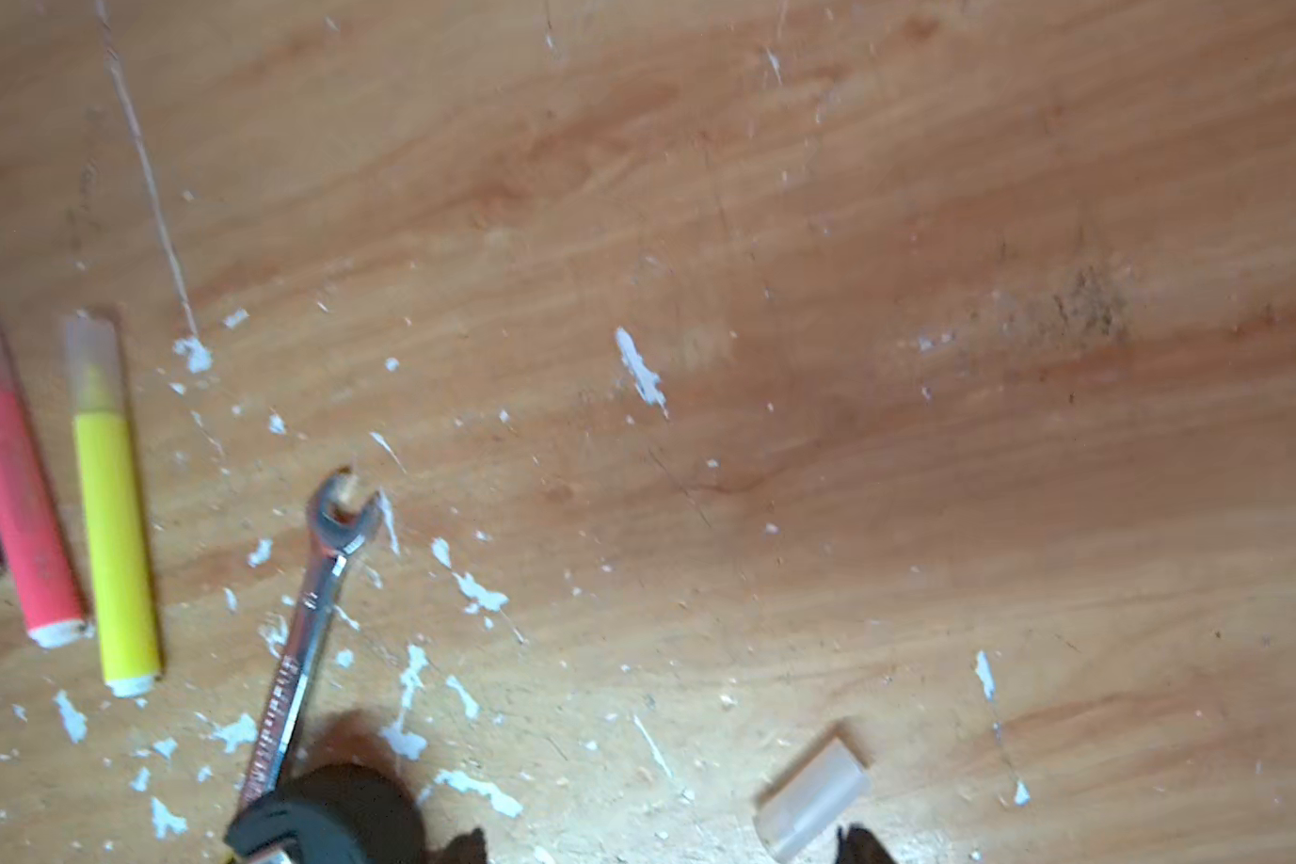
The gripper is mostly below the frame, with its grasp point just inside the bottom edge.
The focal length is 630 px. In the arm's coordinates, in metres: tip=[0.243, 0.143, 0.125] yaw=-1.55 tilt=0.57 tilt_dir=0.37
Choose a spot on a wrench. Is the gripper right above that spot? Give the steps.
Wrench: at (298, 640)
Spot straight below the gripper: (730, 695)
Gap right in the image ≈ -0.152 m
Gap up in the image ≈ 0.014 m
Image right, in the arm's axes = (cos(yaw), sin(yaw)) = (cos(-1.55), sin(-1.55)) = (0.021, -1.000)
Image up, in the arm's axes = (-sin(yaw), cos(yaw)) = (1.000, 0.021)
Move = gap right × image right + gap up × image up = -0.152 × (0.021, -1.000) + 0.014 × (1.000, 0.021) = (0.011, 0.152) m
New position = tip + move = (0.243, 0.143) + (0.011, 0.152) = (0.254, 0.295) m
Distance to move = √(0.011² + 0.152²) = 0.152 m
Lined up (within 0.02 m)? 0.152 ≥ 0.02, so no
